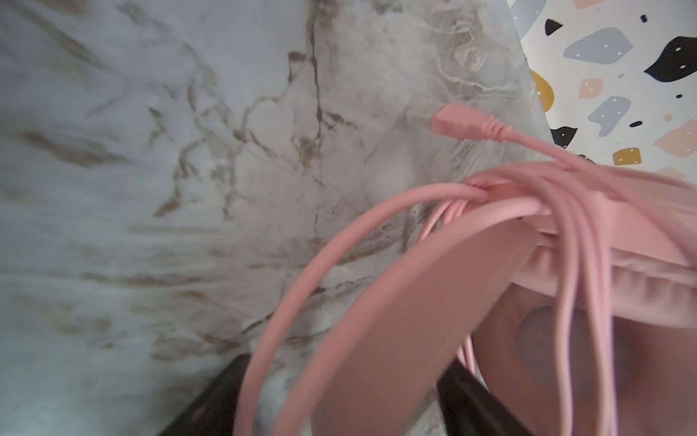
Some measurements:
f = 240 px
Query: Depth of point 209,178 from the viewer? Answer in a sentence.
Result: The depth of point 209,178 is 3.5 inches.
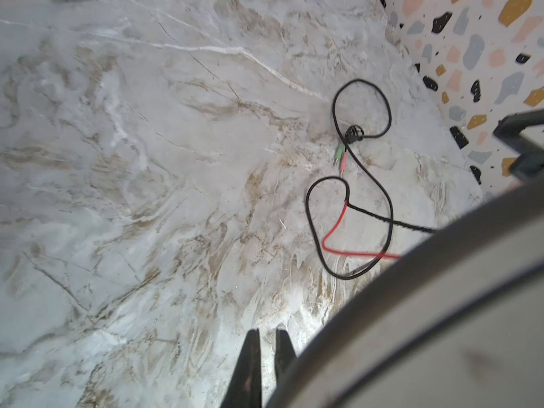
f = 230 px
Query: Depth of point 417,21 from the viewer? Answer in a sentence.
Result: The depth of point 417,21 is 23.1 inches.
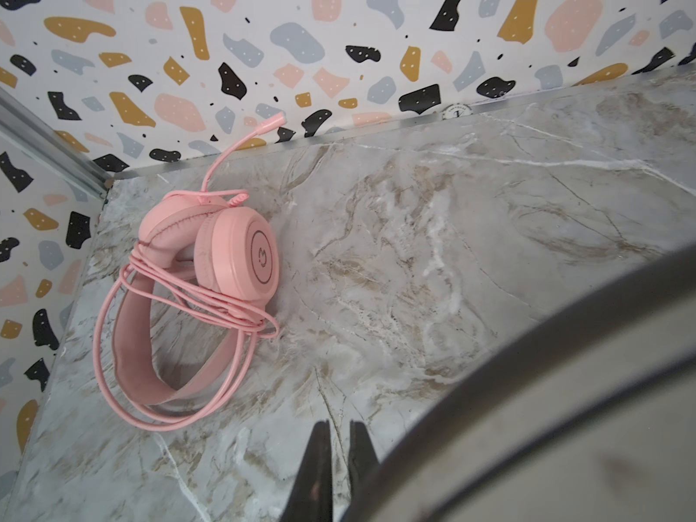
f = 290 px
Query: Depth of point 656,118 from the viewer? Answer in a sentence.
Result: The depth of point 656,118 is 13.6 inches.
